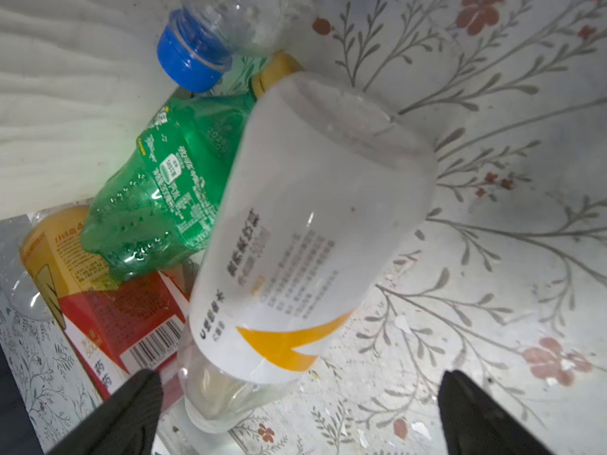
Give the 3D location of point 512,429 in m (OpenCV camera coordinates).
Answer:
(0.046, 0.041, 0.072)

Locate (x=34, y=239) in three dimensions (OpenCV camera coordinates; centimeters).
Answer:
(-18.1, 0.7, 21.2)

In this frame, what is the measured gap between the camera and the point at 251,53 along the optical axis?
13.8 centimetres

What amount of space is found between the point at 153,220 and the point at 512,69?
0.17 m

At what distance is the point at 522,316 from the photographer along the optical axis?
0.13m

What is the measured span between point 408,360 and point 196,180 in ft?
0.43

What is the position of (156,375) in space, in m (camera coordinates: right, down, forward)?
(-0.043, 0.040, 0.095)

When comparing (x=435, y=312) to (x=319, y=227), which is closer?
(x=319, y=227)

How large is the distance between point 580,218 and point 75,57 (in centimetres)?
20.2

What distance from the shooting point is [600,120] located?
0.10m

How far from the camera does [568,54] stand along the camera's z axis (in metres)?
0.10

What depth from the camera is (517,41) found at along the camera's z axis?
0.11 metres

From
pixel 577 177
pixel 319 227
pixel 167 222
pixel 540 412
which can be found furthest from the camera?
pixel 167 222

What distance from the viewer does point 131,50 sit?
14.5 centimetres

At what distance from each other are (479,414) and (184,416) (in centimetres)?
21.1

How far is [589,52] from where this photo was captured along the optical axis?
3.87 inches

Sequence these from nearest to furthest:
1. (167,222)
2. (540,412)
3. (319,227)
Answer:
1. (319,227)
2. (540,412)
3. (167,222)

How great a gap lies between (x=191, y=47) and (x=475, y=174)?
12.7 cm

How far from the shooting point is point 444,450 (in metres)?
0.16

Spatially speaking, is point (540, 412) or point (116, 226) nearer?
point (540, 412)

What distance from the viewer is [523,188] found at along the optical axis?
11.6 cm

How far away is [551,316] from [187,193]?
16.1 cm
